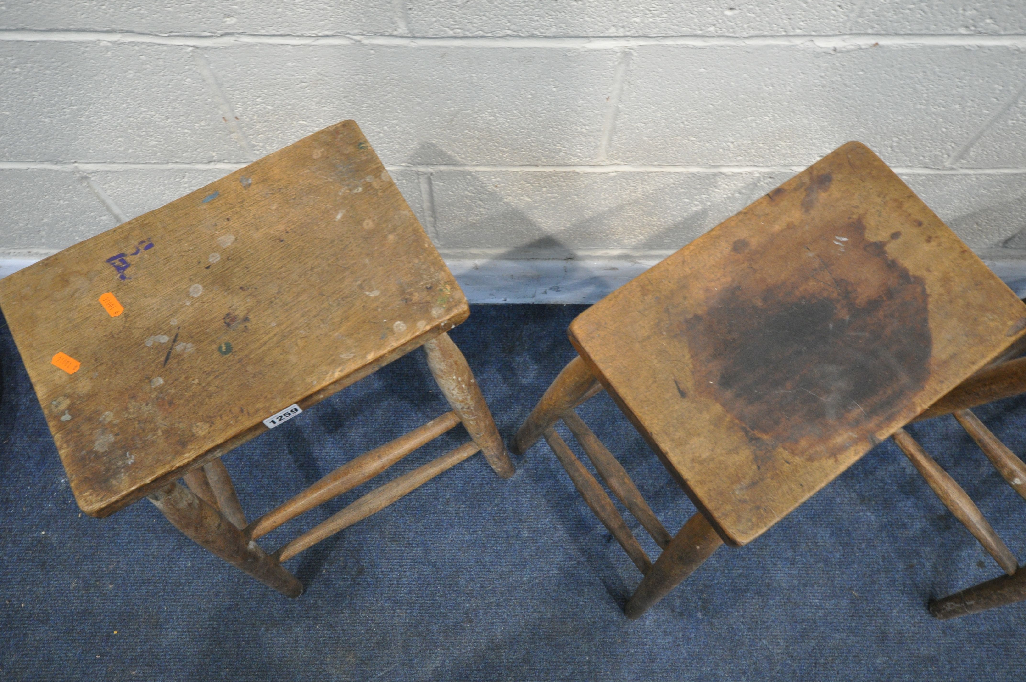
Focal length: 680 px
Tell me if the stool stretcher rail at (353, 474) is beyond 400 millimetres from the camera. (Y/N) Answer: Y
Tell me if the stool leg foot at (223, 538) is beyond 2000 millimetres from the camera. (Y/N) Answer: N
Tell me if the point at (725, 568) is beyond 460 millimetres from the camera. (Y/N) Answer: Y
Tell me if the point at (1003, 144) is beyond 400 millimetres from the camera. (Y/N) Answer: Y
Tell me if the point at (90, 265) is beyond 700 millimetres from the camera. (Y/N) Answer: N
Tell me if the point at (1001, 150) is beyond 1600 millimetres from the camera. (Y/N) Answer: N
